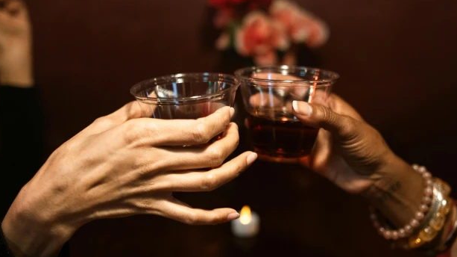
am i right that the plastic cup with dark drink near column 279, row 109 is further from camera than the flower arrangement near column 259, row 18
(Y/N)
N
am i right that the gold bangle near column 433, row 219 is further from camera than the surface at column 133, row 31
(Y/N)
N
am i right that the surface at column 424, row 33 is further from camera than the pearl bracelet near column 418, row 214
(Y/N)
Y
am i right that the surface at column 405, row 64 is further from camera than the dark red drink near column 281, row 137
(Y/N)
Y
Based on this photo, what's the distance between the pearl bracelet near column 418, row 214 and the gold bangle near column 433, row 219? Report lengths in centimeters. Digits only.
1.5
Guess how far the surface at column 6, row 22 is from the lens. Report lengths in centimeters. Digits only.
55.1
